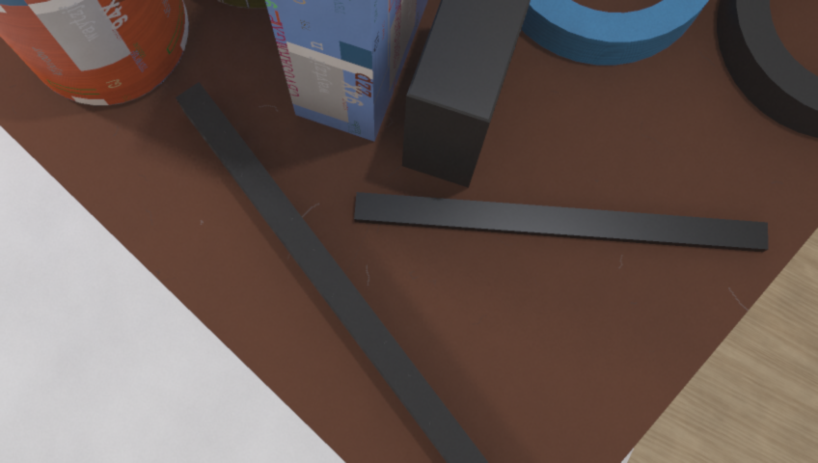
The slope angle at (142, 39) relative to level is 90°.
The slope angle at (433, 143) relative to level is 90°.
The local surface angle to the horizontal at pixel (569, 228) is 0°.
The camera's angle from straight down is 14°.
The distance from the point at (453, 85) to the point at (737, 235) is 15.6 cm.
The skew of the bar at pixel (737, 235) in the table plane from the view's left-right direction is 4°.
